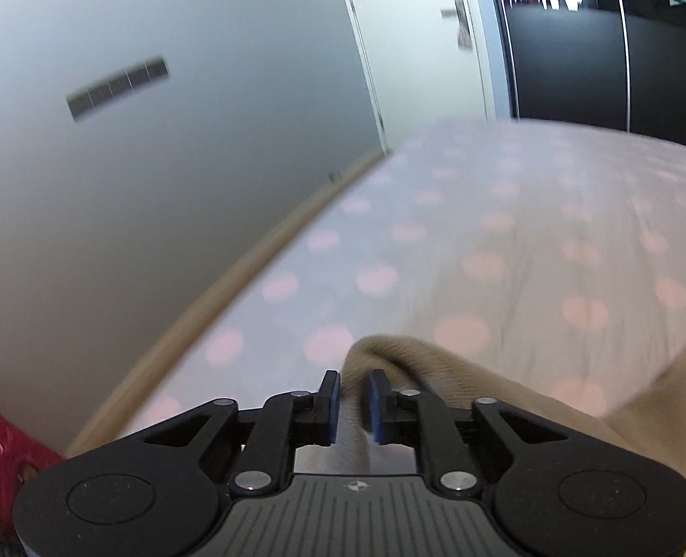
Prompt: What's the distance to the spot at pixel (x=558, y=34) from the camera position in cm? Leave out the unit.
Response: 142

Prompt: Please report the distance between the lens and the spot at pixel (x=379, y=127). I need it in cm. Leave out the unit.
Response: 245

Prompt: How far back from the lens is the spot at pixel (x=284, y=66) in cm? Leave out the unit.
Response: 161

Prompt: Find the depth of the spot at pixel (x=521, y=230). I need it in cm. Leave out the unit.
Response: 57

Prompt: Between the spot at pixel (x=146, y=285) and the spot at pixel (x=612, y=378), which is at greater depth?
Response: spot at pixel (x=146, y=285)

Prompt: What distance is the spot at pixel (x=410, y=120) from the camera at in cm? Leave out the unit.
Response: 233

Prompt: Determine the distance from the spot at pixel (x=146, y=285) to the spot at pixel (x=284, y=66). I need it in cm. Leave out the unit.
Response: 130

Prompt: Could you tell me how far apart the spot at pixel (x=558, y=34) and the spot at pixel (x=410, y=120) really are in cm? Leave out the unit.
Response: 125

